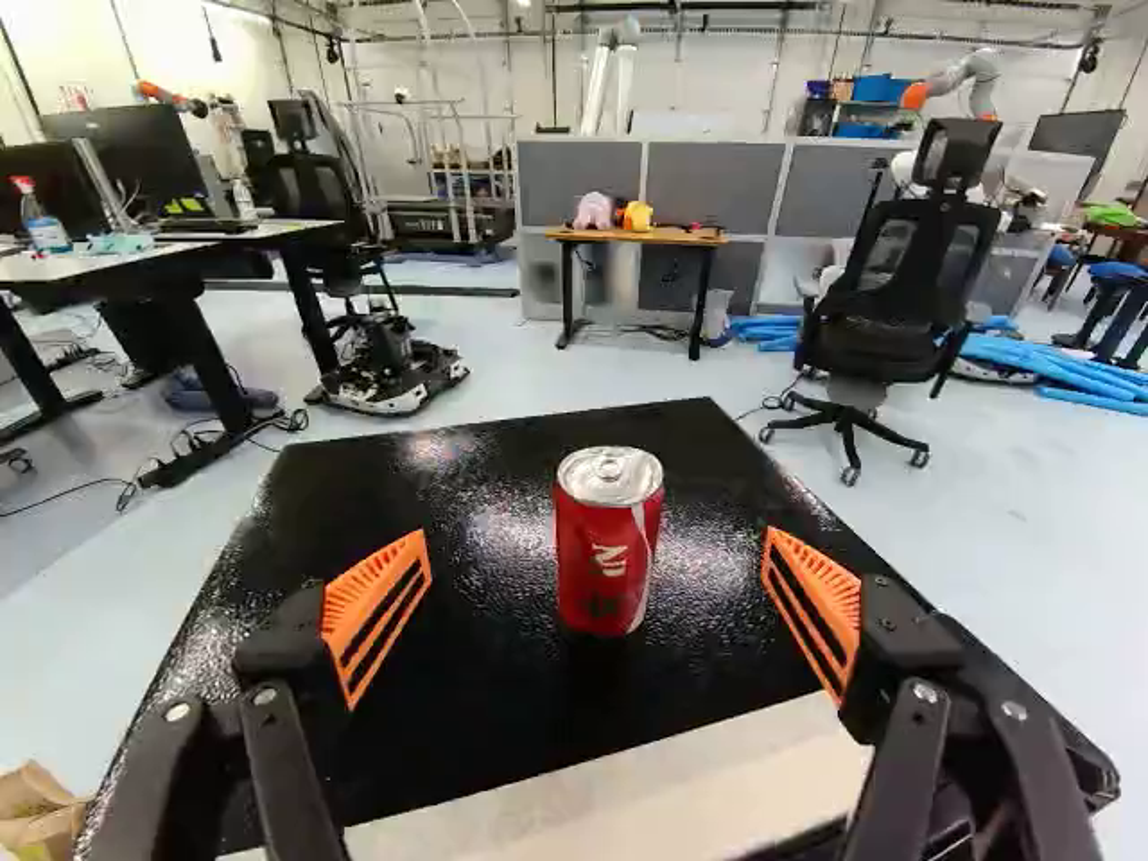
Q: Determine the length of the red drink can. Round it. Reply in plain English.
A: The object referred to as the red drink can is roughly 11 centimetres long.
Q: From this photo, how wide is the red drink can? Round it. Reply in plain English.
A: A gripper closing on the red drink can needs an opening of about 5 centimetres.
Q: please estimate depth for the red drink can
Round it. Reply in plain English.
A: Relative to the camera, the red drink can sits at a depth of 21 centimetres.
